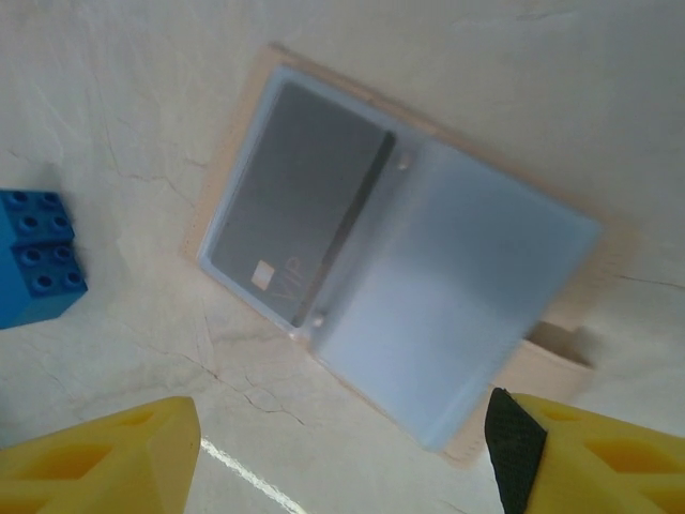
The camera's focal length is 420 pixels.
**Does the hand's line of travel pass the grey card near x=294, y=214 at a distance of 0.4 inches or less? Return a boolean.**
false

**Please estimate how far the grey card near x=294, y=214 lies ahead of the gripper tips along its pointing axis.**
9.2 centimetres forward.

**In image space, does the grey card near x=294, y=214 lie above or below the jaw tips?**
Above.

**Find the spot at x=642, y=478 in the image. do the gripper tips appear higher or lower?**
Higher.

